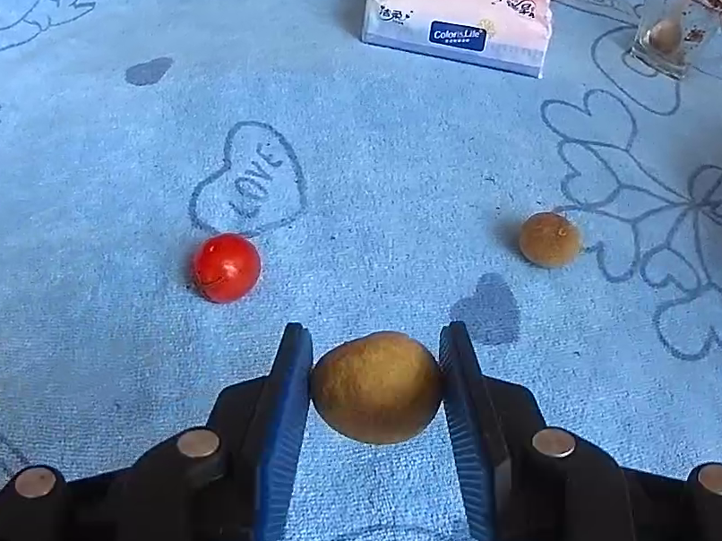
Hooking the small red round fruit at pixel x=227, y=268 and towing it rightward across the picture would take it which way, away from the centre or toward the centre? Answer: toward the centre
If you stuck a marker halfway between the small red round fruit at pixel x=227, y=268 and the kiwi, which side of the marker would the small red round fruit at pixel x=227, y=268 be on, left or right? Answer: left
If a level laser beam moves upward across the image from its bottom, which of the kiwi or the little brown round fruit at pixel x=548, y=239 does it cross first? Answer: the kiwi
